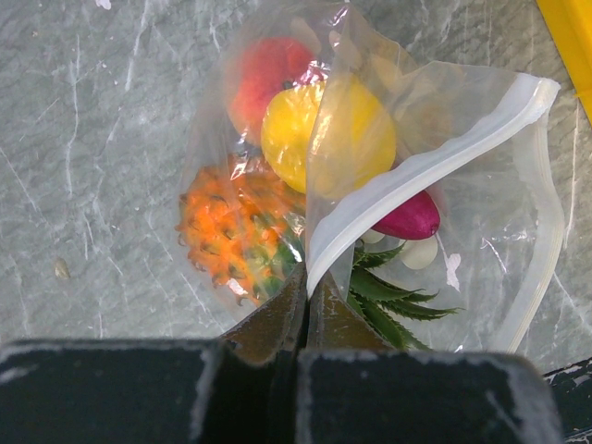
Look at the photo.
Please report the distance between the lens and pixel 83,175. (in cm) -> Roughly 35.5 centimeters.
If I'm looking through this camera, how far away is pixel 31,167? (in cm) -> Roughly 35.9 centimeters.
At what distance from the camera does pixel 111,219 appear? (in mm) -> Roughly 358 millimeters.
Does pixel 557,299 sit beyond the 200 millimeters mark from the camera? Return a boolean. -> True
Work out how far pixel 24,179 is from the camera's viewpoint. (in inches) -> Roughly 14.2 inches.
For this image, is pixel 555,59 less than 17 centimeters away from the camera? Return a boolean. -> False
